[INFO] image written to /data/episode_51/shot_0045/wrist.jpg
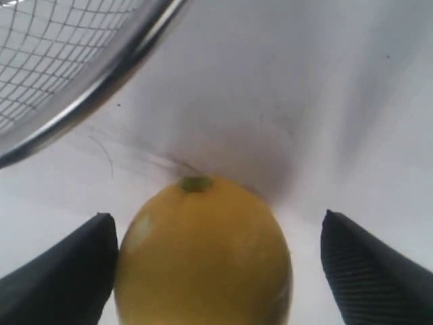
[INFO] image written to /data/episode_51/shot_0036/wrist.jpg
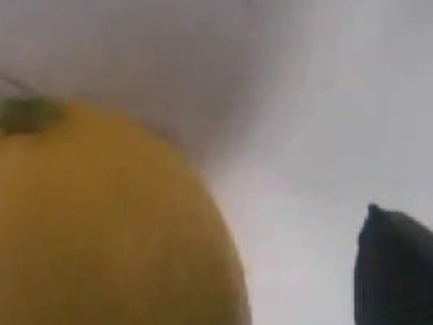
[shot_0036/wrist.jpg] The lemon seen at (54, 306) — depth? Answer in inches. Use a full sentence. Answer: The lemon seen at (54, 306) lies at roughly 3.8 inches from the camera.
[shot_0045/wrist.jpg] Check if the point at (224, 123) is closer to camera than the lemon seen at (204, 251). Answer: No.
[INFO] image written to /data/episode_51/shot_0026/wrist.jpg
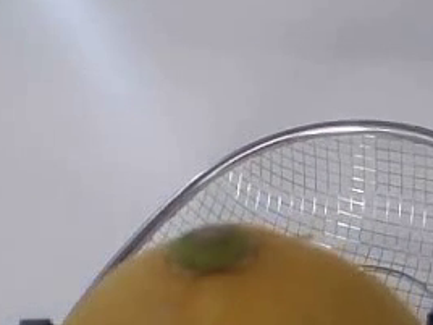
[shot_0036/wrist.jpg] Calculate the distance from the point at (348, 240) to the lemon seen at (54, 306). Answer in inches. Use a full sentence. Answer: distance from the point at (348, 240) to the lemon seen at (54, 306) is roughly 2.8 inches
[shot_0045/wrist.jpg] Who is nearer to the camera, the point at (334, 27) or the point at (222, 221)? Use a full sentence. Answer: Of the point at (334, 27) and the point at (222, 221), nearest the camera position is the point at (222, 221).
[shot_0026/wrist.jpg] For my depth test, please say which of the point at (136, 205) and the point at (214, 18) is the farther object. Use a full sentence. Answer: In terms of distance to the camera, between the point at (136, 205) and the point at (214, 18) the larger belongs to the point at (214, 18).
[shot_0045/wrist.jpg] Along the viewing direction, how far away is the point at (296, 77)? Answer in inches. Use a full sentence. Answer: The distance between the camera and the point at (296, 77) comes out to 5.0 inches.
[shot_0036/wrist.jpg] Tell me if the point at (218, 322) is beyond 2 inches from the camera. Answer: Yes.
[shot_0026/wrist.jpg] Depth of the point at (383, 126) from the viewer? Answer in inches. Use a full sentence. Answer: Along the camera's viewing axis, the point at (383, 126) is 14.4 inches out.
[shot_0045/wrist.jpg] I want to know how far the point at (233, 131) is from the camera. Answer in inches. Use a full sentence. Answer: Along the camera's viewing axis, the point at (233, 131) is 5.2 inches out.
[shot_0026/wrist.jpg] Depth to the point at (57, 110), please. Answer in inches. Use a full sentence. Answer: The depth at the point at (57, 110) is 21.9 inches.
